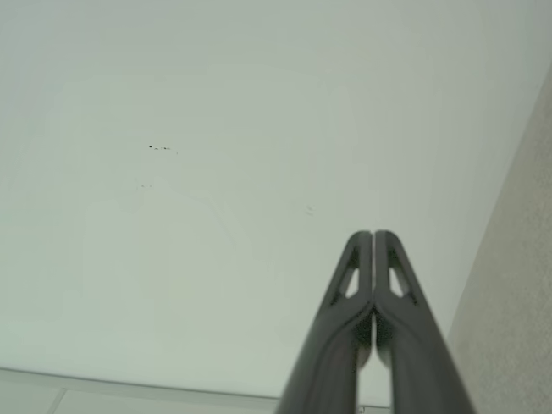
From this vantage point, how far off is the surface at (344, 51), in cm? Approx. 57 cm
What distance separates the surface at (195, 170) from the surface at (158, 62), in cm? Approx. 18 cm
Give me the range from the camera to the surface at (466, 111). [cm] Approx. 57 cm
